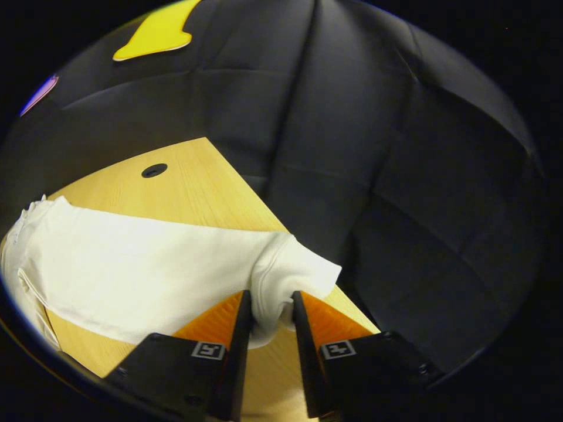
camera range gap point x=383, y=177 over point x=116, y=269 = 11.2 inches
camera range gap point x=261, y=124 over point x=227, y=348 = 15.3 inches
camera range gap point x=277, y=79 over point x=175, y=326 = 10.4 inches
depth to point x=375, y=177 = 17.3 inches
